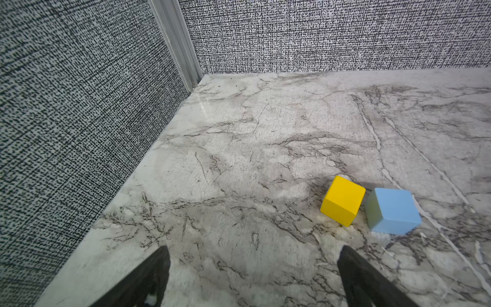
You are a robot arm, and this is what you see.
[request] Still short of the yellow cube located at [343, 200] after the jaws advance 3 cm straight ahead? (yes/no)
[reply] yes
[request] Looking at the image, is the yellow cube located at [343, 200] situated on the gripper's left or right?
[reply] right
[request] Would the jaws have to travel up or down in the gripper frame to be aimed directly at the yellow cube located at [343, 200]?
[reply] down
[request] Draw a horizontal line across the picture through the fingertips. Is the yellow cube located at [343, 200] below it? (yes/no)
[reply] no
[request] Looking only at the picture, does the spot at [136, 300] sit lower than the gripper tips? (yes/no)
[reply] yes
